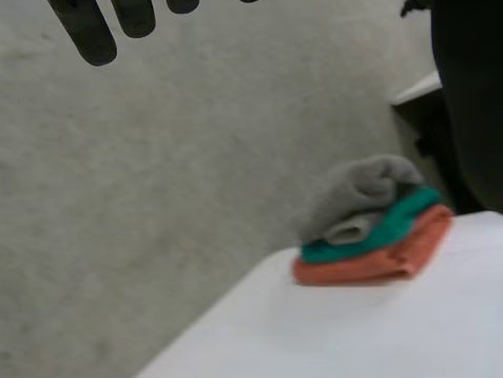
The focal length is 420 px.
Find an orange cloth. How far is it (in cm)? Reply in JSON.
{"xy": [404, 258], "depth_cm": 58.4}
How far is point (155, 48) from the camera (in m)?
0.90
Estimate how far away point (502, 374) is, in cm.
35.6
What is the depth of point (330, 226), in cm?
62.1
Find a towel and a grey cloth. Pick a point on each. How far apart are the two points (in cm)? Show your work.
Towel: at (398, 221), depth ≈ 58.6 cm
Grey cloth: at (355, 192), depth ≈ 59.1 cm
Offset across the image ≈ 7.1 cm
Depth offset = 59.1 − 58.6 = 0.5 cm
Distance = √(offset across the image² + depth offset²) = √(7.1² + 0.5²) = 7.1 cm
